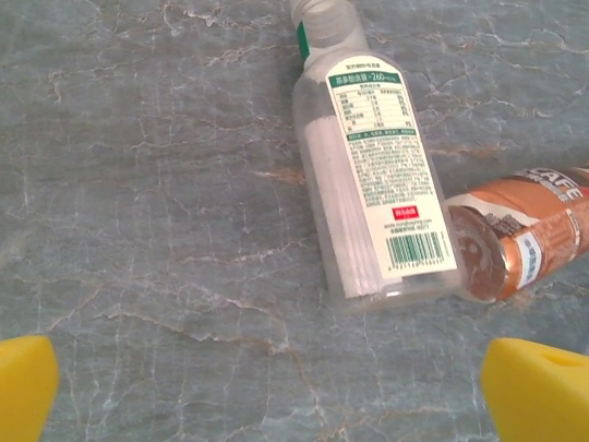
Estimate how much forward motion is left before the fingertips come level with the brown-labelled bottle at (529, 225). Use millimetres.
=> around 119 millimetres
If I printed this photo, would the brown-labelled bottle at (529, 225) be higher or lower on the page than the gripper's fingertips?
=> higher
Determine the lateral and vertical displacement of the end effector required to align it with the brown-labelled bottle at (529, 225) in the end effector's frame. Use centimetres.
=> right 13.0 centimetres and down 3.2 centimetres
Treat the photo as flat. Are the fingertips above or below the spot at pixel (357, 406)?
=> above
